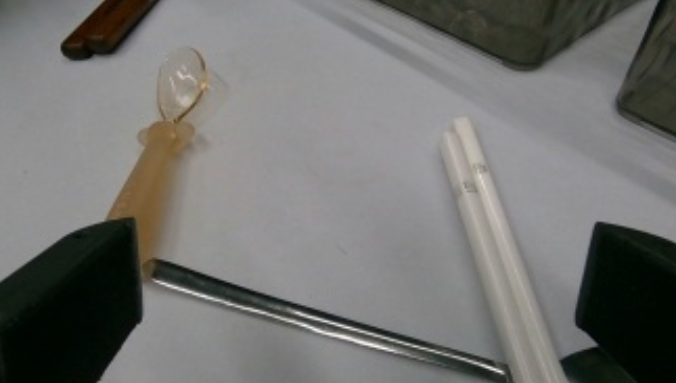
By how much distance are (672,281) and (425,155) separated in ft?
0.397

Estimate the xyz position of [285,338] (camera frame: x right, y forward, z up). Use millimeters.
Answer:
(-17, 143, -47)

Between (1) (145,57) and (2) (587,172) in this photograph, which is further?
(1) (145,57)

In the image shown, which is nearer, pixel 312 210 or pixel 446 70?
pixel 312 210

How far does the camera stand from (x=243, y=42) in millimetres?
265

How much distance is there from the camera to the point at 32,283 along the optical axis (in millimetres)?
61

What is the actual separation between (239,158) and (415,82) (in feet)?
0.302

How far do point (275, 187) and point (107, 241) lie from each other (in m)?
0.113

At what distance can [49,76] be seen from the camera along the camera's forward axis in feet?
0.864

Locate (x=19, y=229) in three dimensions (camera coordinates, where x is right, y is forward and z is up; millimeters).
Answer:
(-135, 184, -16)

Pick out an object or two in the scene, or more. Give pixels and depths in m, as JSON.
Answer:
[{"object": "metal spoon", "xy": [329, 323], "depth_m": 0.144}]

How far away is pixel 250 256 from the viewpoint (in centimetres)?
16.5

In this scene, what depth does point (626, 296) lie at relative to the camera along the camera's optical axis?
0.082 metres

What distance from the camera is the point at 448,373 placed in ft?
0.432

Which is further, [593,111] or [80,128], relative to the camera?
[80,128]

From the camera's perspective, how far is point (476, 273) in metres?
0.153

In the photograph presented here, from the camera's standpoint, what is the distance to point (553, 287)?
0.147 metres

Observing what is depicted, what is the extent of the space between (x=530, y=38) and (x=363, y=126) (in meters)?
0.085
